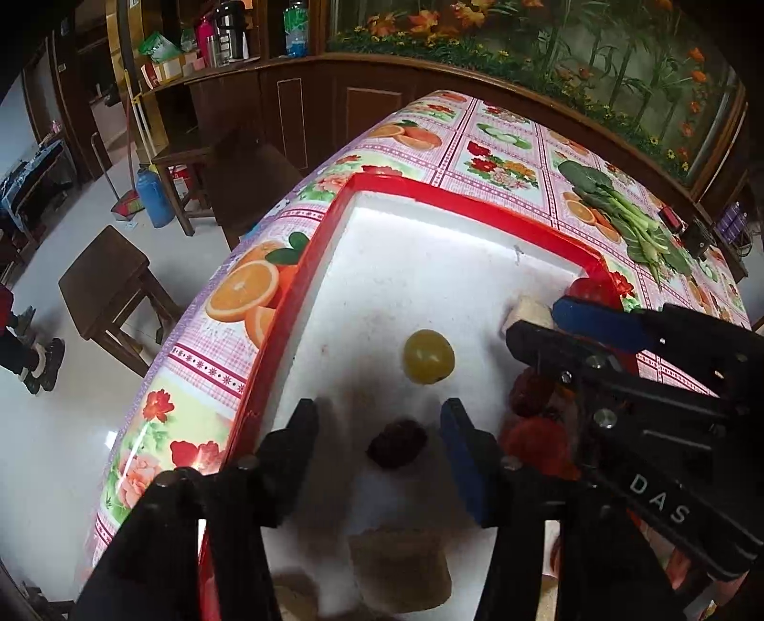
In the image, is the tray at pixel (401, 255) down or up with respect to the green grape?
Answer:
up
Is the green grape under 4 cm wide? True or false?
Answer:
true
